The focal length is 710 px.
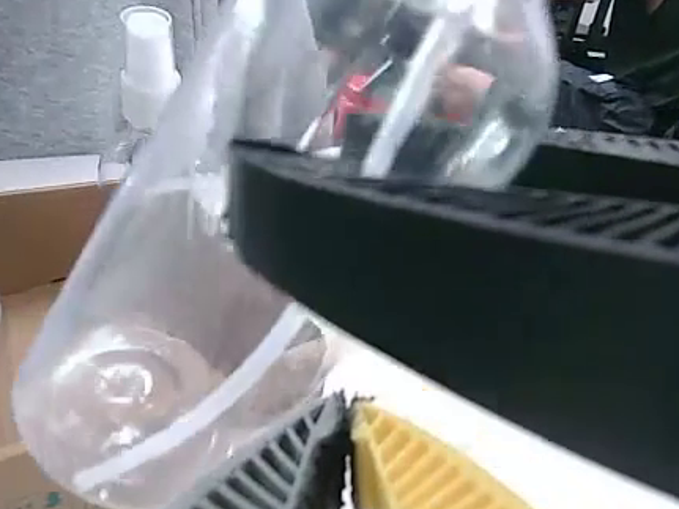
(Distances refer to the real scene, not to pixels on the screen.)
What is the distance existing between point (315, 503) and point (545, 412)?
49 mm

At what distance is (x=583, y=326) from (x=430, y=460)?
50 millimetres

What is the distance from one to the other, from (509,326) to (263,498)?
47 millimetres

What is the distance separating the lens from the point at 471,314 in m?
0.072

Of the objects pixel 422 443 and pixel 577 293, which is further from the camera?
pixel 422 443

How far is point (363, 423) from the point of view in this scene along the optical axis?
4.69 inches

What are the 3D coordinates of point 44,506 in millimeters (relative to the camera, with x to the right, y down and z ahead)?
(-91, 78, 227)

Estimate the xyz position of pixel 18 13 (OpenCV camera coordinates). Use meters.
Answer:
(-0.185, -0.139, 0.433)

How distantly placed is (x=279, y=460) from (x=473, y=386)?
0.045m

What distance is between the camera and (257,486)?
0.101 meters

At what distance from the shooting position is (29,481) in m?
0.220

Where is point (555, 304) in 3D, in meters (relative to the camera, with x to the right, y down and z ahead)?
(0.021, 0.005, 0.067)

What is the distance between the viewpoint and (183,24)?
491 mm

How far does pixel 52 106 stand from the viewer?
0.471m

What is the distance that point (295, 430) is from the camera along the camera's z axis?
117 mm

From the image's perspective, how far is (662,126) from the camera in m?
1.376

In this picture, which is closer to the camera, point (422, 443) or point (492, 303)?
point (492, 303)

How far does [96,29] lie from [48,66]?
0.124ft

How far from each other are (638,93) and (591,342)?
1442 millimetres

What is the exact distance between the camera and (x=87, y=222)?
0.360 m
